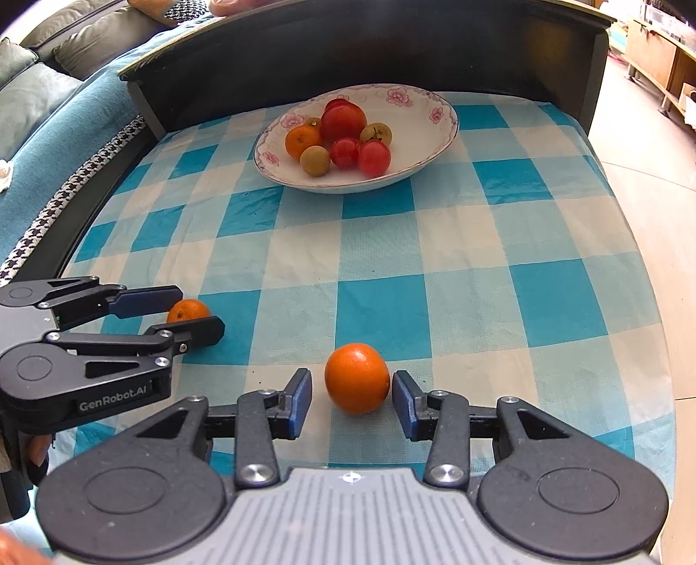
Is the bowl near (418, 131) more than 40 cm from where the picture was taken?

No.

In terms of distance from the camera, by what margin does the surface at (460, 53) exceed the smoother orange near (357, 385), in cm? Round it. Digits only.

13

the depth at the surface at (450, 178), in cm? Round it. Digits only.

24

